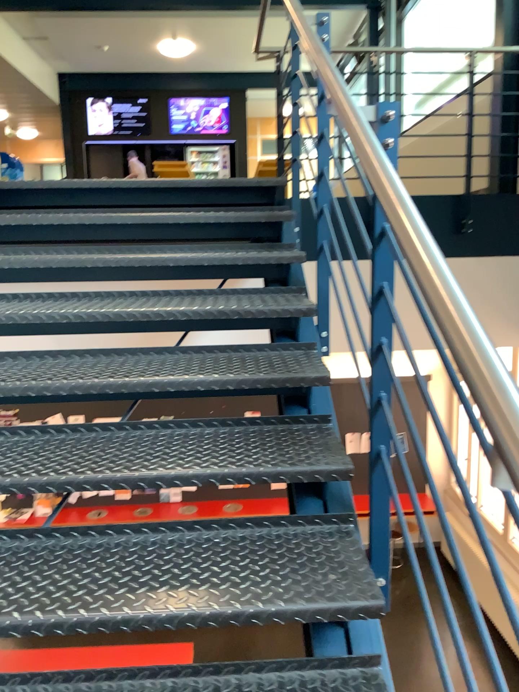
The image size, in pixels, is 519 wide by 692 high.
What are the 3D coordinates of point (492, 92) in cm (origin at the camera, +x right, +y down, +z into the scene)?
(170, -179, 420)

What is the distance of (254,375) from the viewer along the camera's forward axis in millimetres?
1729

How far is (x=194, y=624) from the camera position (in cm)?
116

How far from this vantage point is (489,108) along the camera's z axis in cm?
421

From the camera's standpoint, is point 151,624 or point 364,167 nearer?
point 364,167

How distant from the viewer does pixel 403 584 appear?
4.61 feet

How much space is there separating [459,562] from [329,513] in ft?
1.96

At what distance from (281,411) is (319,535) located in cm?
47

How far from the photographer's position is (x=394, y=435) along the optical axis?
4.63 ft

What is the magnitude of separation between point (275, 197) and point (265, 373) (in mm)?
1238

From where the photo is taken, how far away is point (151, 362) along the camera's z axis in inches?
69.8

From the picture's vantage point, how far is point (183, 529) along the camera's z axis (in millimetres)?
1435

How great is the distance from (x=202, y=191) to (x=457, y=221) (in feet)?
7.37

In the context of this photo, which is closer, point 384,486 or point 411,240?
point 411,240

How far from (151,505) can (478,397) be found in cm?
112

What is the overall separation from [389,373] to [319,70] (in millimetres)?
793

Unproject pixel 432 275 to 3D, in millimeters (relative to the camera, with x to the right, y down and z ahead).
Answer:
(197, -71, 652)

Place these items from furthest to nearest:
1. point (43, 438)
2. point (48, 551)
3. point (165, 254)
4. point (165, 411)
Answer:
point (165, 254), point (165, 411), point (43, 438), point (48, 551)

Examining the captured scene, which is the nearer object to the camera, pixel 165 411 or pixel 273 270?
pixel 165 411

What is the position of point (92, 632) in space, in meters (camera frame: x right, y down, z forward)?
(-0.33, 0.59, 1.16)

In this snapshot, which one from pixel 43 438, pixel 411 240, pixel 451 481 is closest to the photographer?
pixel 411 240

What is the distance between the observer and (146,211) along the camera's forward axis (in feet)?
8.94

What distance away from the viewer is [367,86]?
12.3 feet
